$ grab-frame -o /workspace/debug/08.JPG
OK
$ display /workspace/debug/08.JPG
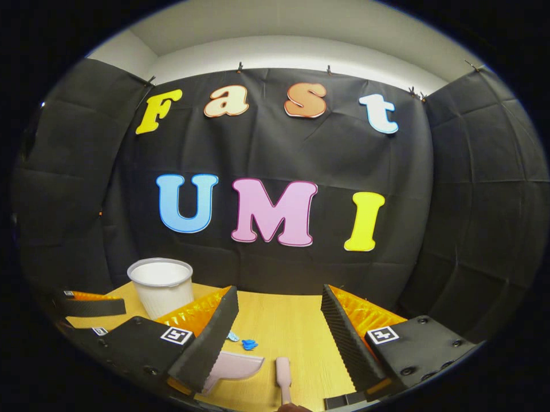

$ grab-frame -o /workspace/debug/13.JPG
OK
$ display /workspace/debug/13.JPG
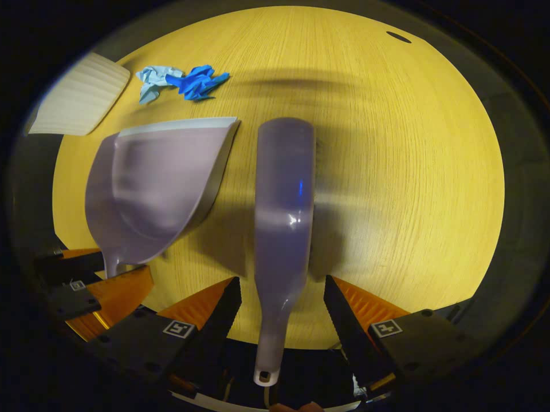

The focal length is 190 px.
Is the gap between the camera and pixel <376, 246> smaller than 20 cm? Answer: Yes.
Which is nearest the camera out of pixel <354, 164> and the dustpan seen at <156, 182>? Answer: Pixel <354, 164>.
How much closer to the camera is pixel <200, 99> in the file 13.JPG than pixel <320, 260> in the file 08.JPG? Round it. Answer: 71 cm.
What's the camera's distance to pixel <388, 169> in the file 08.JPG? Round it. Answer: 85 cm.
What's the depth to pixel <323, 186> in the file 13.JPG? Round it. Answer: 15 cm.
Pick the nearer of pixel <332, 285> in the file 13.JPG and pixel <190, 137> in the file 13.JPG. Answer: Pixel <332, 285> in the file 13.JPG.
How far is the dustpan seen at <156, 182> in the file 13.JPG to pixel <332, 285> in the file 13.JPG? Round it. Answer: 21 cm.
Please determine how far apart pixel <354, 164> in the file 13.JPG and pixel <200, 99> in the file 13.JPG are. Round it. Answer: 18 cm.
